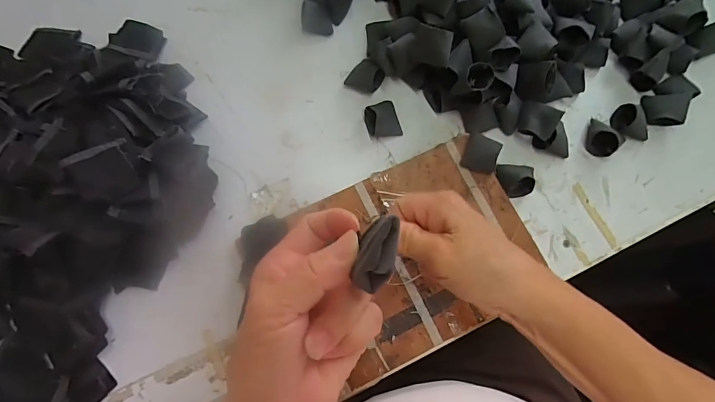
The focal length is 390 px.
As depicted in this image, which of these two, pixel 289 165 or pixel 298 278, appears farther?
pixel 289 165

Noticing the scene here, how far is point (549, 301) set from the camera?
223 mm

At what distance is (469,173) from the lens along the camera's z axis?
16.17 inches

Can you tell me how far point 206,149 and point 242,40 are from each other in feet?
0.485

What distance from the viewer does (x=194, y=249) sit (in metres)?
0.401

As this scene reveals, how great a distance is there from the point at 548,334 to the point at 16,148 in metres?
0.499

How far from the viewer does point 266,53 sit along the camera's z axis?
462mm

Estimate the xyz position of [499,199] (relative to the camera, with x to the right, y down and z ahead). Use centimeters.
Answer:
(14.8, -0.2, 40.4)

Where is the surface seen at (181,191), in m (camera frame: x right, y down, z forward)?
(-0.176, -0.009, 0.387)

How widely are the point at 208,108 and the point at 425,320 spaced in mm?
327

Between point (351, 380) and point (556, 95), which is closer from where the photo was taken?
point (351, 380)

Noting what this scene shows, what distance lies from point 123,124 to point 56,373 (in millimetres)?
238

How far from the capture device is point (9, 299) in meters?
0.367

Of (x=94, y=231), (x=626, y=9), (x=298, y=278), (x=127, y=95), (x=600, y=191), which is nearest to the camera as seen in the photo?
(x=298, y=278)

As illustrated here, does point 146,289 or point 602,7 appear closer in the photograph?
point 146,289

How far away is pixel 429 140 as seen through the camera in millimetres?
434

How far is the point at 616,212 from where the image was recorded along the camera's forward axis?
41.5 cm

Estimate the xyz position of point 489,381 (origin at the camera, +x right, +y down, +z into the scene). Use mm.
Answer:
(134, 183, 393)

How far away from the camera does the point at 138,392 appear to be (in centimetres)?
36.4

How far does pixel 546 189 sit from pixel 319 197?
0.808 ft

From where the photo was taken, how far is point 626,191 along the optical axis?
422 mm

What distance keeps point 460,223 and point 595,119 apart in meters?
0.311

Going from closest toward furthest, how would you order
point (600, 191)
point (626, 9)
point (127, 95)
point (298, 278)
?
point (298, 278) → point (127, 95) → point (600, 191) → point (626, 9)
